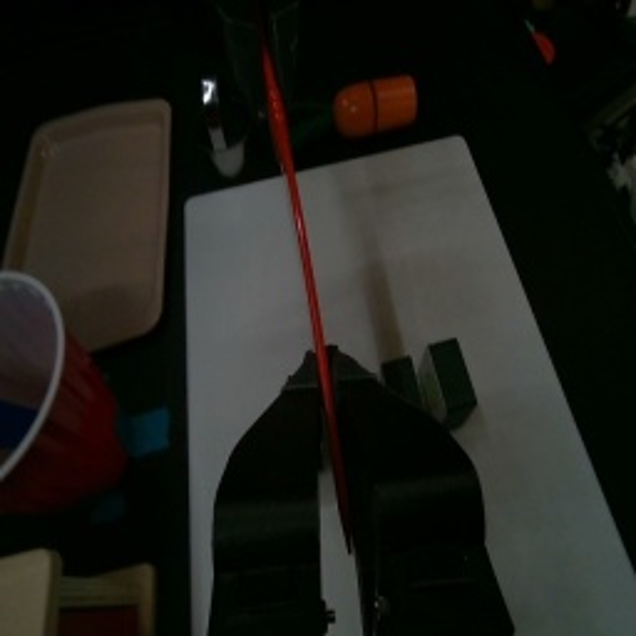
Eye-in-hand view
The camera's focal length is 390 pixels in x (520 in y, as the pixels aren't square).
> Which is nearer to us in this shot, pixel (x=470, y=195) or pixel (x=130, y=428)?
pixel (x=130, y=428)
> Of pixel (x=475, y=207) and pixel (x=520, y=423), which has the smaller depth?
pixel (x=520, y=423)
> How far away does pixel (x=145, y=115) sit from the point where this was shot, in centimeters? Roughly is fine. Digits only.
37
> Can you tell me whether pixel (x=204, y=351) or pixel (x=147, y=585) is closer to the camera?
pixel (x=147, y=585)
> Distance between pixel (x=470, y=195) and pixel (x=475, y=207) please
Use centimeters. Roughly is fine. Digits only.
1
> What's the 3D distance pixel (x=145, y=115) to pixel (x=147, y=585), in centimeters? Roughly is fine. Digits only.
31
